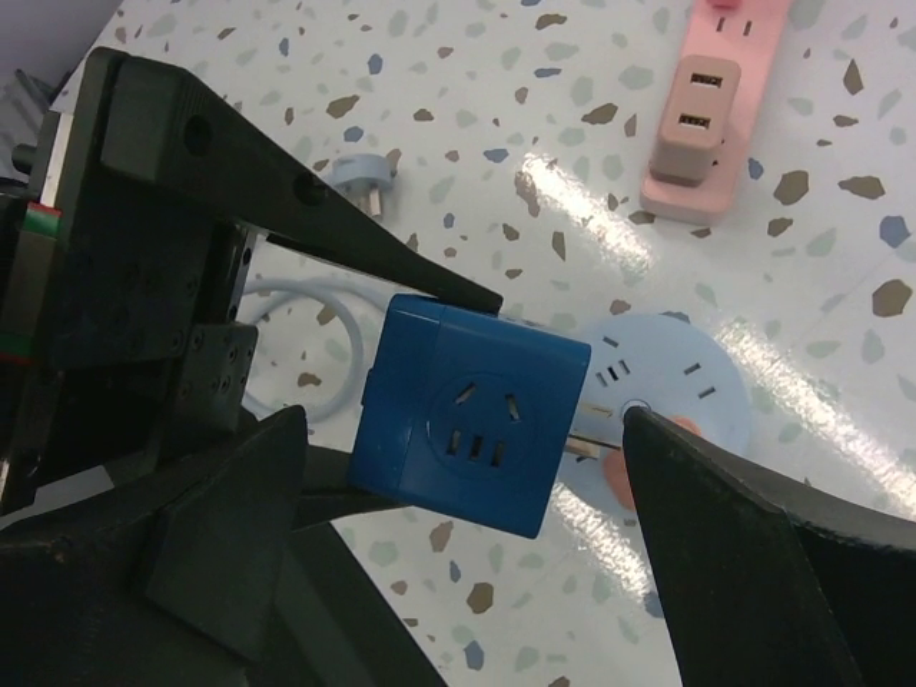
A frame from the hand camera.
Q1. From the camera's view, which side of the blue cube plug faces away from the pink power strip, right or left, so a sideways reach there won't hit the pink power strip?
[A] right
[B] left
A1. B

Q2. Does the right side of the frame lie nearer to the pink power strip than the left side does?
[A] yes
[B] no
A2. A

